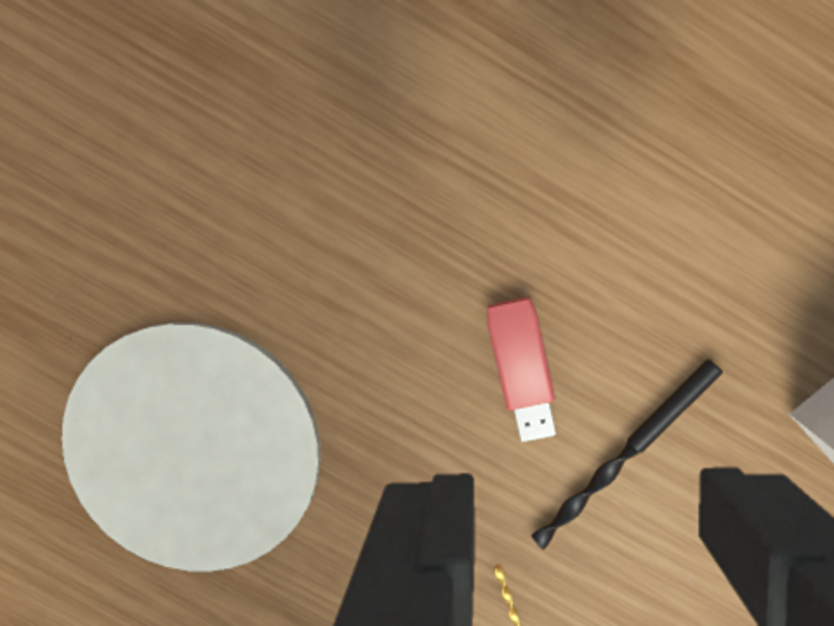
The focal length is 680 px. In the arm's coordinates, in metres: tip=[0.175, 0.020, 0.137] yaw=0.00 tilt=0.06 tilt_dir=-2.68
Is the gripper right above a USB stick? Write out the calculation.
USB stick: at (522, 366)
Where the gripper would land: (552, 350)
Error right in the image ≈ -0.011 m
Error up in the image ≈ -0.004 m
Image right, in the arm's axes = (cos(yaw), sin(yaw)) = (cos(0.00), sin(0.00)) = (1.000, 0.000)
Image up, in the arm's axes = (-sin(yaw), cos(yaw)) = (0.000, 1.000)
Move = error right × image right + error up × image up = -0.011 × (1.000, 0.000) + (-0.004) × (0.000, 1.000) = (-0.011, -0.004) m
Goal = tip + move = (0.175, 0.020) + (-0.011, -0.004) = (0.164, 0.016) m
Length of the move = √((-0.011)² + (-0.004)²) = 0.012 m
Lined up (within 0.02 m)? 0.012 < 0.02, so yes
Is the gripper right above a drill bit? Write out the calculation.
Drill bit: at (633, 447)
Where the gripper would land: (552, 350)
Error right in the image ≈ 0.026 m
Error up in the image ≈ -0.033 m
Image right, in the arm's axes = (cos(yaw), sin(yaw)) = (cos(0.00), sin(0.00)) = (1.000, 0.000)
Image up, in the arm's axes = (-sin(yaw), cos(yaw)) = (0.000, 1.000)
Move = error right × image right + error up × image up = 0.026 × (1.000, 0.000) + (-0.033) × (0.000, 1.000) = (0.026, -0.033) m
Goal = tip + move = (0.175, 0.020) + (0.026, -0.033) = (0.201, -0.013) m
Length of the move = √(0.026² + (-0.033)²) = 0.042 m
Lined up (within 0.02 m)? 0.042 ≥ 0.02, so no
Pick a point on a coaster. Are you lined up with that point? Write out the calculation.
Coaster: at (191, 446)
Where the gripper would land: (552, 350)
Error right in the image ≈ -0.126 m
Error up in the image ≈ -0.032 m
Image right, in the arm's axes = (cos(yaw), sin(yaw)) = (cos(0.00), sin(0.00)) = (1.000, 0.000)
Image up, in the arm's axes = (-sin(yaw), cos(yaw)) = (0.000, 1.000)
Move = error right × image right + error up × image up = -0.126 × (1.000, 0.000) + (-0.032) × (0.000, 1.000) = (-0.126, -0.032) m
Goal = tip + move = (0.175, 0.020) + (-0.126, -0.032) = (0.049, -0.012) m
Length of the move = √((-0.126)² + (-0.032)²) = 0.130 m
Lined up (within 0.02 m)? 0.130 ≥ 0.02, so no
